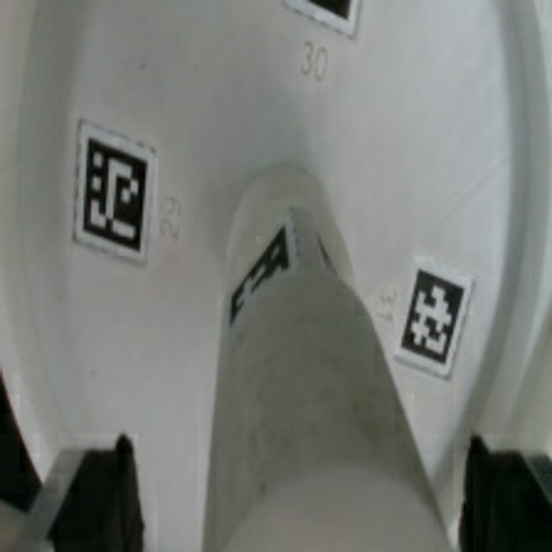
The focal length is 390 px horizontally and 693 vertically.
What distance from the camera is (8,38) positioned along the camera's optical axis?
116 mm

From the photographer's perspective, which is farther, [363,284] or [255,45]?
[363,284]

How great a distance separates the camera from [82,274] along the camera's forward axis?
0.145m

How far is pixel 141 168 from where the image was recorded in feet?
0.456

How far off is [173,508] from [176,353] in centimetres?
4.2

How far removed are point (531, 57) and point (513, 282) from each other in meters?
0.050

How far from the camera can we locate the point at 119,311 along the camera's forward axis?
14.9 centimetres

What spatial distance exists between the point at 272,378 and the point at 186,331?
91 mm

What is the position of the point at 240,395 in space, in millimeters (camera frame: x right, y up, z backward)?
(-7, -13, -72)

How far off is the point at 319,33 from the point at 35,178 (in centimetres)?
10.1

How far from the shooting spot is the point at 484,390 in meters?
0.167

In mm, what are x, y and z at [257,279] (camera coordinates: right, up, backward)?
(-6, -1, -98)

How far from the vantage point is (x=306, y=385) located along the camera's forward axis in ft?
0.213

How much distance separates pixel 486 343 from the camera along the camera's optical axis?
0.534 feet

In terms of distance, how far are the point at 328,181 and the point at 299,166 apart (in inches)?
0.46

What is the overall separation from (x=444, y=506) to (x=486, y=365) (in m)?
0.040

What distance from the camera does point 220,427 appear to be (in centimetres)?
7.5

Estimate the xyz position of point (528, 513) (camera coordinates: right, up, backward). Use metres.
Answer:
(0.044, -0.024, -0.069)

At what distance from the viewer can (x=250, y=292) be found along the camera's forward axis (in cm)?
9.4
